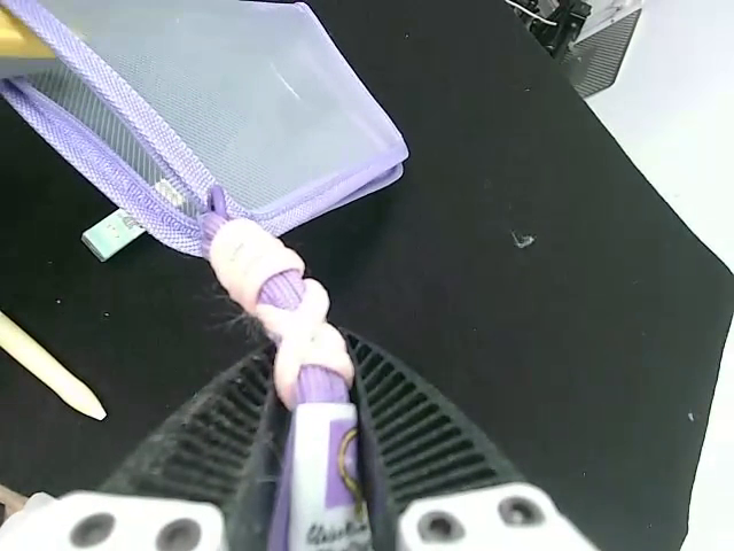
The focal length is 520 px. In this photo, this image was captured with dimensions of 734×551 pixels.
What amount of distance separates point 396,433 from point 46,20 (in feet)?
0.553

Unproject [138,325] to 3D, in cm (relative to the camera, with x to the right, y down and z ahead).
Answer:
(-11.7, 3.0, 27.6)

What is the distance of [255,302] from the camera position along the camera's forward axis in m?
0.121

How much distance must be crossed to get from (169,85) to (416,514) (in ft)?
0.948

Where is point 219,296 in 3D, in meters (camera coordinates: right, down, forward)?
(-0.080, 0.016, 0.298)

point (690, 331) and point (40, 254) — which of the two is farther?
point (690, 331)

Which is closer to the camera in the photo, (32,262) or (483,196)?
(32,262)

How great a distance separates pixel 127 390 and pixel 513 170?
321 millimetres

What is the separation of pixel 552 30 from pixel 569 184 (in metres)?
0.798

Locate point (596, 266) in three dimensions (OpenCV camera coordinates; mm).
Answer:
(204, -2, 449)

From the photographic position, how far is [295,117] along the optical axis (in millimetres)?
334

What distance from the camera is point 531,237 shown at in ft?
1.378

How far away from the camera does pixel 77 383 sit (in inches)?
10.20

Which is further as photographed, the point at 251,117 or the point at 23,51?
the point at 251,117

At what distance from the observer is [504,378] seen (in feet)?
1.261

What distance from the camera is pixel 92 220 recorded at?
0.275 metres

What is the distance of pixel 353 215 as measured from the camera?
34.9 cm

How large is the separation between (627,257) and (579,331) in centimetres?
9.5

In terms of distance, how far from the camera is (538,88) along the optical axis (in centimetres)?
44.9

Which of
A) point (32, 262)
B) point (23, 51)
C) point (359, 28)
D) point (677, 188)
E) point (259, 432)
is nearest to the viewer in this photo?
point (259, 432)

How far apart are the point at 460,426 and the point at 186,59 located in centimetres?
28.8

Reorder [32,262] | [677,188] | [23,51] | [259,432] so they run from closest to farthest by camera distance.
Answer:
[259,432], [23,51], [32,262], [677,188]

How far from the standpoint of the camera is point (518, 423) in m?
0.383
